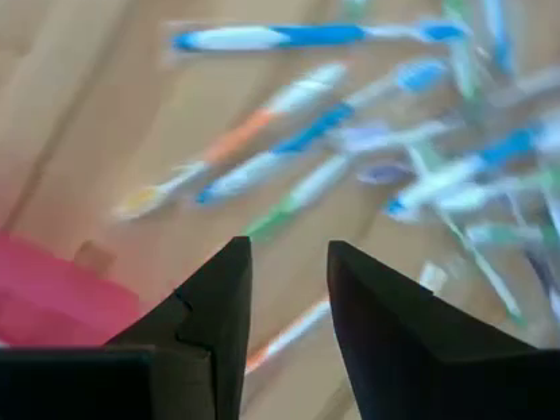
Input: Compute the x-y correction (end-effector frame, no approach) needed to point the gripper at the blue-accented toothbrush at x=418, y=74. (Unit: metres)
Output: right: 0.101; up: 0.023
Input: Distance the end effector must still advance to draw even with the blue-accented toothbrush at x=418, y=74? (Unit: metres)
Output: 0.200
